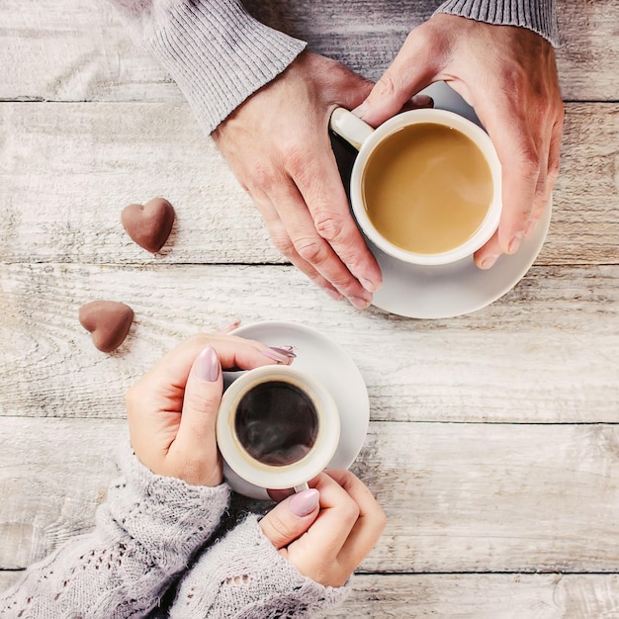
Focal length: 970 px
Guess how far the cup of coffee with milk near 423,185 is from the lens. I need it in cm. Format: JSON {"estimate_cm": 57.4}
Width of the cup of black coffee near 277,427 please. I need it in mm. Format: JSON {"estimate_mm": 75}
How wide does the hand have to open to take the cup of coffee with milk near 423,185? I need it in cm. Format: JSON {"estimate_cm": 9.3}
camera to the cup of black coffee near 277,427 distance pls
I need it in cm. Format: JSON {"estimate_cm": 59.9}
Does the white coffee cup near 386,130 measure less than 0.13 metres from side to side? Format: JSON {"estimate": true}
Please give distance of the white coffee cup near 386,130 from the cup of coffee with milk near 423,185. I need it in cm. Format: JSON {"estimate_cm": 4.5}
